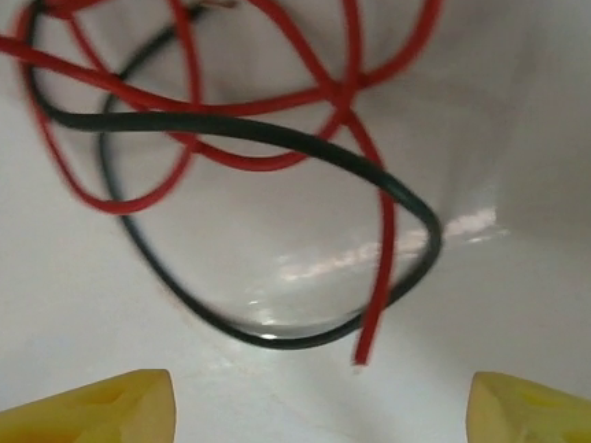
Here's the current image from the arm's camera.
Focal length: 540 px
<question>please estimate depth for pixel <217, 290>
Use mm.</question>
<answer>About 159 millimetres.</answer>
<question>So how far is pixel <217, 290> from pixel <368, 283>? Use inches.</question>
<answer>About 1.8 inches.</answer>
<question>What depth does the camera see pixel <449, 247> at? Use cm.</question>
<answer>About 12.5 centimetres.</answer>
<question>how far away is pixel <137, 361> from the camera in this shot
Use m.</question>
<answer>About 0.189 metres.</answer>
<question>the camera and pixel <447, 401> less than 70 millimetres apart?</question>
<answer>No.</answer>
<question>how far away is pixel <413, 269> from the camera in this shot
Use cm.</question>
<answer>About 13.1 centimetres.</answer>
